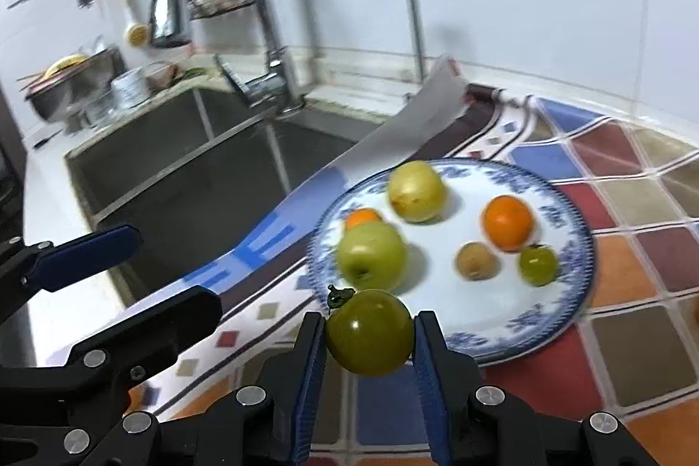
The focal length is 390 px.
[INFO] depth of the green fruit at pixel (371, 252) (centimetres): 24.4
[INFO] the green tomato at pixel (368, 334) depth from viewpoint (centimetres): 10.7
[INFO] true distance the green fruit at pixel (371, 252) to the blue-and-white plate at pixel (500, 317) (centimetres): 9.3
[INFO] breadth of the green tomato at pixel (368, 334) (centimetres): 2.6
